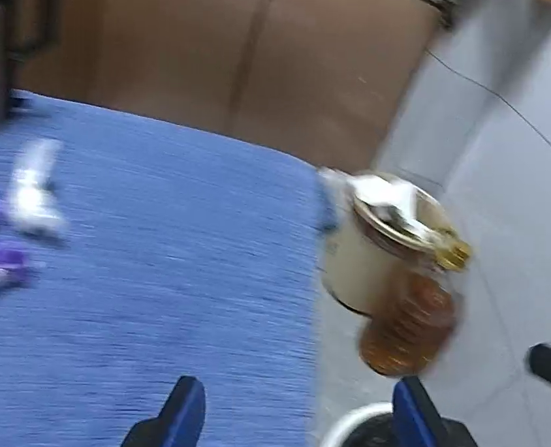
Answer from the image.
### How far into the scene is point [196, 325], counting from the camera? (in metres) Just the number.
0.274

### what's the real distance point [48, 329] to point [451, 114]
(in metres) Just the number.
0.937

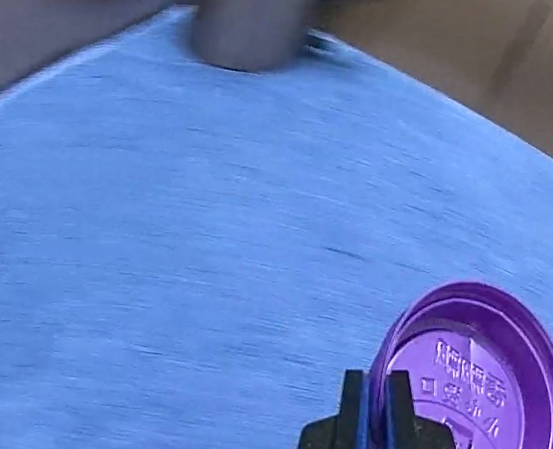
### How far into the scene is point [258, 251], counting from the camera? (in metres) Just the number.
0.303

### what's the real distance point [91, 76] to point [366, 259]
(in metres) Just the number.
0.318

